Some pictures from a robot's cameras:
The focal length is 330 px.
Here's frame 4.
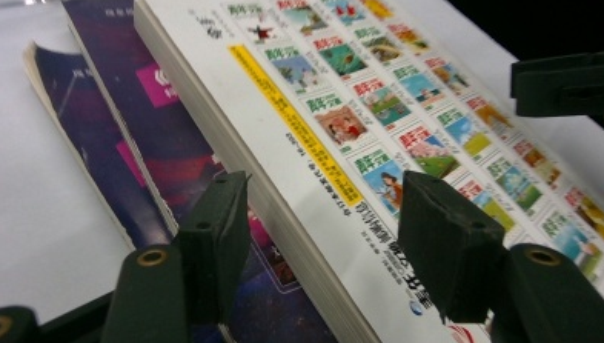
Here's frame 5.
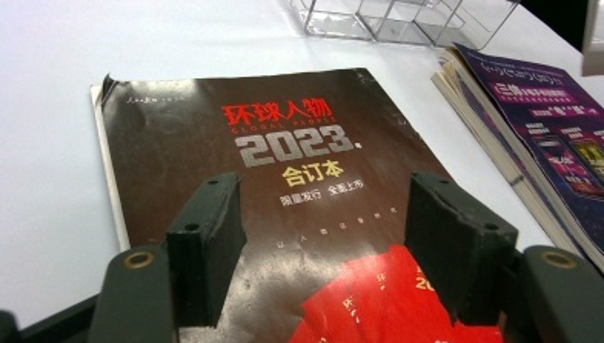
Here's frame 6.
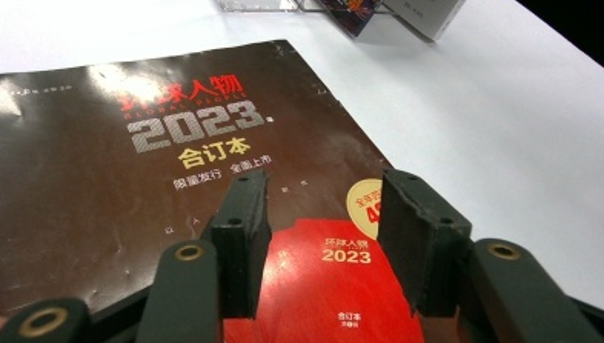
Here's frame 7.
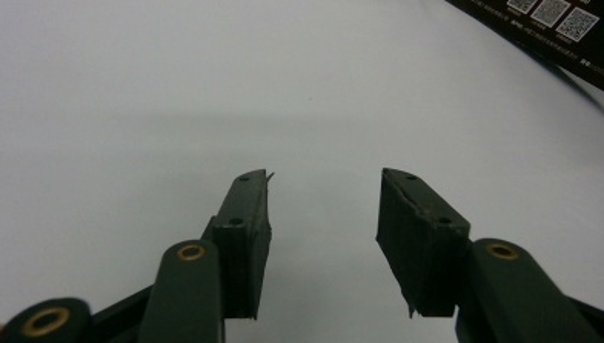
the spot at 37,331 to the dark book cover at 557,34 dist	31.1 cm
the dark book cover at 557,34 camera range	23.4 cm
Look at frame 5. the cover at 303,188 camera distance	19.3 cm
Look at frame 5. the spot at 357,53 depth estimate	31.5 cm
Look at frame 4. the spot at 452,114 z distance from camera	18.8 cm
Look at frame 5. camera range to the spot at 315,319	15.0 cm
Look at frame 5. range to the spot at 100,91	18.9 cm
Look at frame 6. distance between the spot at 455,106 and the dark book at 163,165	24.3 cm
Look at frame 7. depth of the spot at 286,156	14.8 cm
